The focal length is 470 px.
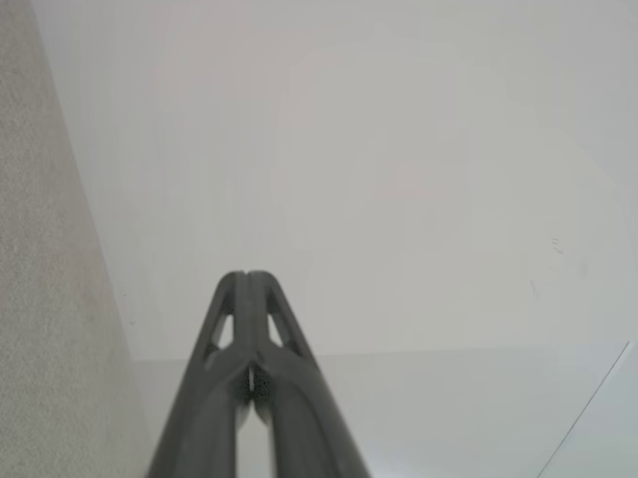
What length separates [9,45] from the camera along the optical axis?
0.838 feet

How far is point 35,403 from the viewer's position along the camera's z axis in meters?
0.272

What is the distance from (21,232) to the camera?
0.854 feet

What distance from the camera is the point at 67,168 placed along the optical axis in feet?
1.156

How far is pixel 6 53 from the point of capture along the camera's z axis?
0.252 m

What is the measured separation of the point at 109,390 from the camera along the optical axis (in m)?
0.428

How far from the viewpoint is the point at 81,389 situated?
350 mm

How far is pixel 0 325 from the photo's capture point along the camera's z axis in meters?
0.233
